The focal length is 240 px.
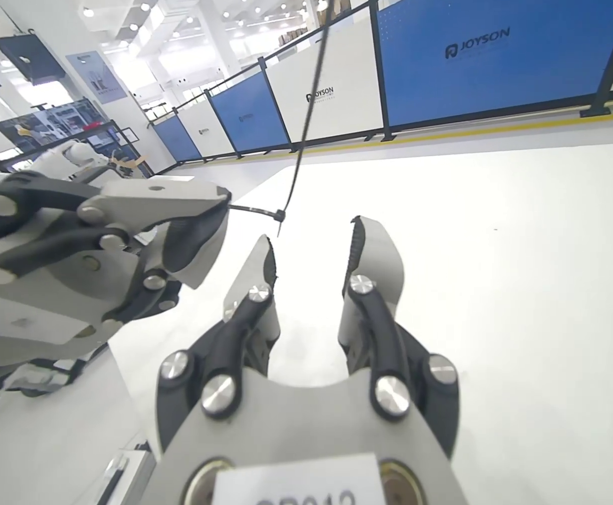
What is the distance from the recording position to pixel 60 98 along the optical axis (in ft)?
11.722

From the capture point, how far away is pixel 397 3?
1.548 meters

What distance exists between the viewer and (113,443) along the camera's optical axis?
945 millimetres

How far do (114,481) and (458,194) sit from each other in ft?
4.068

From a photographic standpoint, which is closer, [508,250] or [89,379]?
[508,250]

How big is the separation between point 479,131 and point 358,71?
46.13 inches

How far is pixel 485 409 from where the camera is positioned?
0.151 m

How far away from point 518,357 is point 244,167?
10.988 feet

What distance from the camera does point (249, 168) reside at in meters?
3.002

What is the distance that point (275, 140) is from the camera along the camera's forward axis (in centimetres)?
305.6

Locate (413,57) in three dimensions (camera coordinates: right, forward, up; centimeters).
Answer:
(87.6, 171.4, 159.0)

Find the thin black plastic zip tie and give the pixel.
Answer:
[281,214]

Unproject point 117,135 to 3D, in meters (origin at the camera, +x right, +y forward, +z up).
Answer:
(-3.122, 3.693, 1.959)

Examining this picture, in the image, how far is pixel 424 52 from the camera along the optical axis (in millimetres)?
1658

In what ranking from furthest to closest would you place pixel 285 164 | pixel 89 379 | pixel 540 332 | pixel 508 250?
1. pixel 285 164
2. pixel 89 379
3. pixel 508 250
4. pixel 540 332

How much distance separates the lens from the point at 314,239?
35.6 cm

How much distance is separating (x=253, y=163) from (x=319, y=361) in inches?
128.00

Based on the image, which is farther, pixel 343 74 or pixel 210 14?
pixel 210 14
